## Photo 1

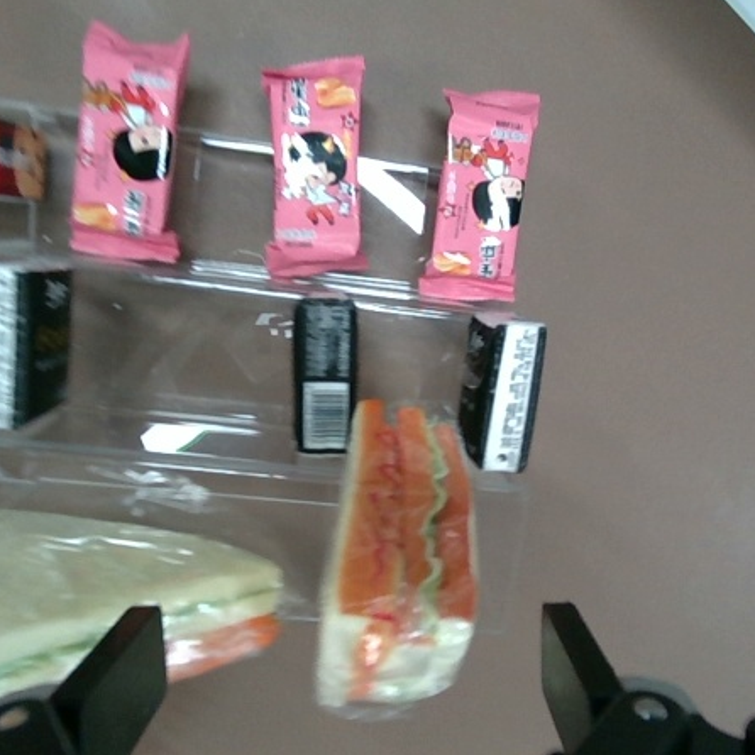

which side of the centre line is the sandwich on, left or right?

left

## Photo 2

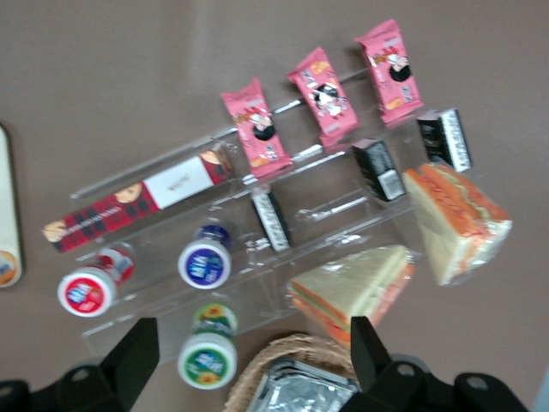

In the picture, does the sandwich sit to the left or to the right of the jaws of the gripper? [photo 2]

right

